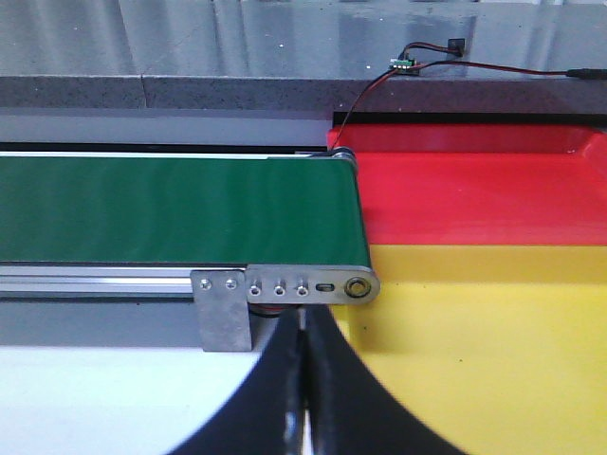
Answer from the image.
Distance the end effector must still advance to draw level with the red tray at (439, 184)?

I'd say 39.6 centimetres.

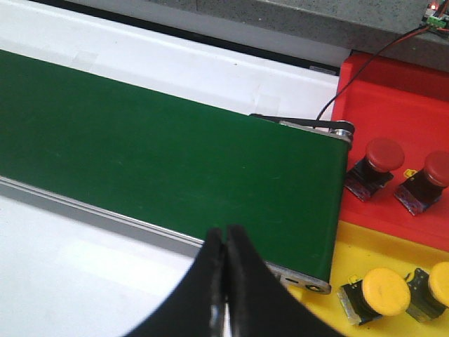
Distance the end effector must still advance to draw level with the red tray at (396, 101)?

I'd say 38.0 centimetres.

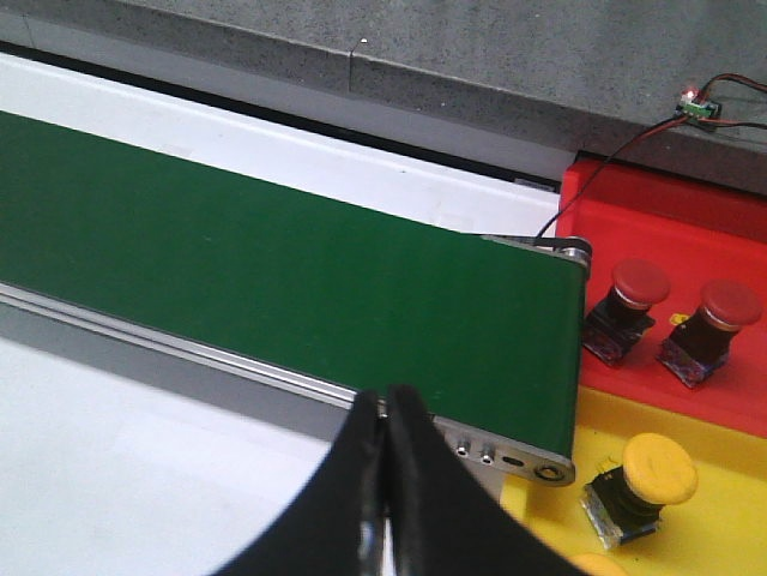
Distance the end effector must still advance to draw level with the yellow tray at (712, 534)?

I'd say 18.4 centimetres.

